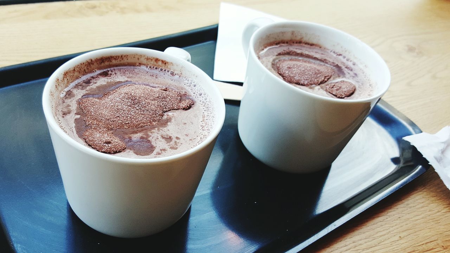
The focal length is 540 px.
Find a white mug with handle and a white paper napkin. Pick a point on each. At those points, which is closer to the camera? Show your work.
White mug with handle: pixel (295, 109), depth ≈ 32.1 cm
White paper napkin: pixel (233, 41), depth ≈ 46.5 cm
Comparison: 32.1 < 46.5
Closer: white mug with handle
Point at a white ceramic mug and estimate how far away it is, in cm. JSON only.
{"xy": [124, 177], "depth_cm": 26.0}
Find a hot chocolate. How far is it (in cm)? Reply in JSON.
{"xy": [136, 111], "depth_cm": 30.3}
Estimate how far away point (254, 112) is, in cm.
34.9
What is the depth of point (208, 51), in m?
0.450
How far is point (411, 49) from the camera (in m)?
0.541
